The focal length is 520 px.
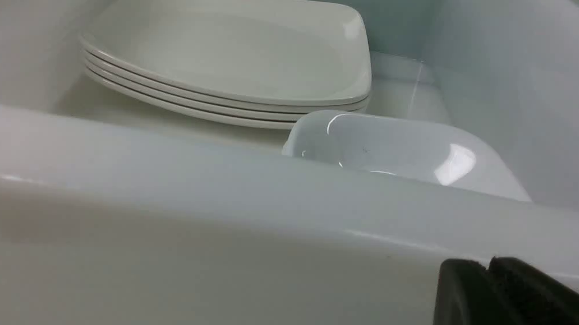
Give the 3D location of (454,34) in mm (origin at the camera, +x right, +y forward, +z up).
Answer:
(159, 509, 124)

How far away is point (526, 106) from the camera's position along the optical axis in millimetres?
359

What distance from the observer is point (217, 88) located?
1.263 ft

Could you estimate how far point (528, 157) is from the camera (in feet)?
1.136

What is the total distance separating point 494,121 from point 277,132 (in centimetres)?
16.6

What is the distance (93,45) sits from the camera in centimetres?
38.4

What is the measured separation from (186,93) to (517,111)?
0.237 meters

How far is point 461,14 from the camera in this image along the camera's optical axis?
0.499 m

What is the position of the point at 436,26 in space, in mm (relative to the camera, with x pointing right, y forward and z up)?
(156, 557, 144)

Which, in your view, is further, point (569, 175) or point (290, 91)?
point (290, 91)

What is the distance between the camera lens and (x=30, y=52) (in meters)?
0.364

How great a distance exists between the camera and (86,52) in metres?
0.386

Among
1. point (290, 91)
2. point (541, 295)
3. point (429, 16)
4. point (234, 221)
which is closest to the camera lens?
point (541, 295)

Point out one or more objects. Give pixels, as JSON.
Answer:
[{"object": "white tub", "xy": [140, 211]}]

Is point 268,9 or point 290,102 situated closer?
point 290,102

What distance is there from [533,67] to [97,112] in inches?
12.59

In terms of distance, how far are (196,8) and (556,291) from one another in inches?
18.61

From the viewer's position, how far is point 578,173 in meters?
0.294
